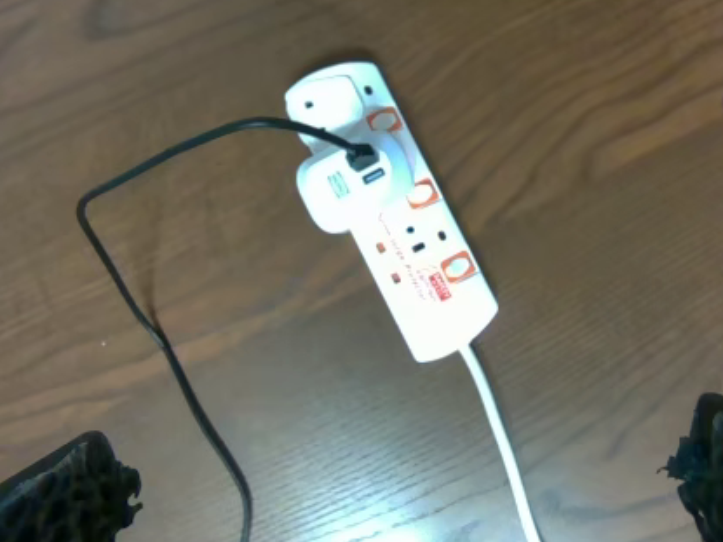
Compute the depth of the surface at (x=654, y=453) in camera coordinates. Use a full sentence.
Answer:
The distance between the lens and the surface at (x=654, y=453) is 15.1 inches.
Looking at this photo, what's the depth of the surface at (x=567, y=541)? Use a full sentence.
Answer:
The surface at (x=567, y=541) sits 15.3 inches from the camera.
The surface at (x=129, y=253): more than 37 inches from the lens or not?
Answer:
No.
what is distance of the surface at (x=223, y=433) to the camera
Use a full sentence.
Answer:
The estimated depth of the surface at (x=223, y=433) from the camera is 16.2 inches.
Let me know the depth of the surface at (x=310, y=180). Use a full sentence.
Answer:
Measured from the camera, the surface at (x=310, y=180) is 13.5 inches away.
